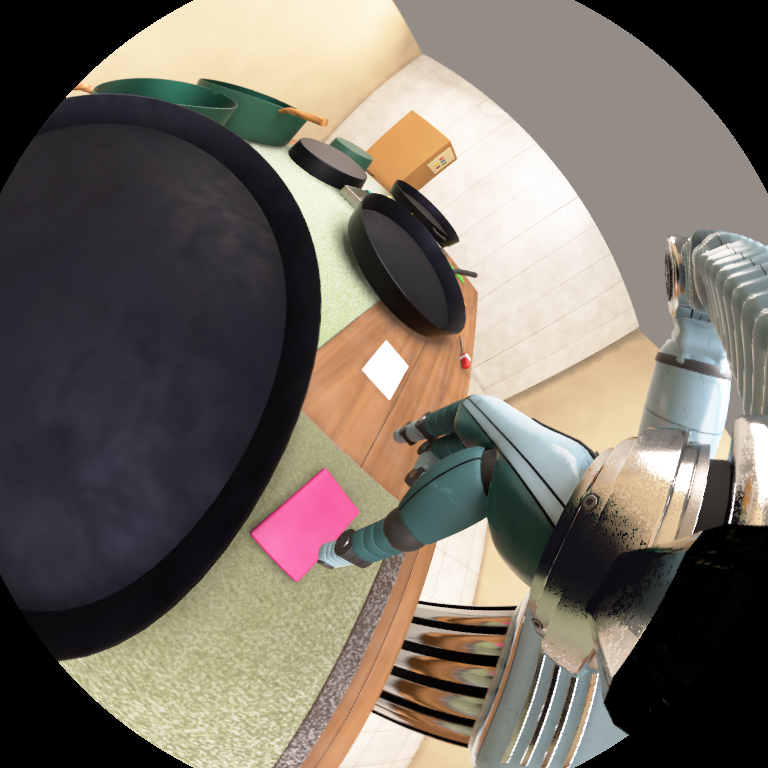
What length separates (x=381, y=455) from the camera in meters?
0.32

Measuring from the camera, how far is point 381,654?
170 millimetres

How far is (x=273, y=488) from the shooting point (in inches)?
7.84

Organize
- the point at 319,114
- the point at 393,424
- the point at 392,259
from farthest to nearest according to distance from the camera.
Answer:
the point at 319,114
the point at 392,259
the point at 393,424

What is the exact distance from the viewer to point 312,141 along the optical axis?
22.34 inches

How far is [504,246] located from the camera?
1.94m

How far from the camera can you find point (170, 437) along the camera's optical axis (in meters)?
0.14

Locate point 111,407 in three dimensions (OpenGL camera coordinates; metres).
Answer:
(-0.197, -0.017, -0.111)

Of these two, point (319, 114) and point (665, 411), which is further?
point (319, 114)

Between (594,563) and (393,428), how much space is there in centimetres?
33.1

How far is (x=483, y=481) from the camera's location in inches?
2.78

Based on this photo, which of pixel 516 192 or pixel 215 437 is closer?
pixel 215 437

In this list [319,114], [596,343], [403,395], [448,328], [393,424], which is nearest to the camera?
[393,424]

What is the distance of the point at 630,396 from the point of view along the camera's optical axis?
146.1cm

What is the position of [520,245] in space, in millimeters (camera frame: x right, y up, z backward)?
(1231, 1249, -1872)

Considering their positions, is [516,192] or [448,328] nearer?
[448,328]

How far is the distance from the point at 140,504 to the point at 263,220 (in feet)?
1.20

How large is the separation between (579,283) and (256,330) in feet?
8.78

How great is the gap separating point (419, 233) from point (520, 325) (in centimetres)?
204.2

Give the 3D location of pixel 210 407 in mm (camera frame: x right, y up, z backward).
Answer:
(-143, -19, -179)

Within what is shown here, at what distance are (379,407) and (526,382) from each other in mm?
2742

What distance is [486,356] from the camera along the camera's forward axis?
260.6 centimetres

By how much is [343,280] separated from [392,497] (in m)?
0.35
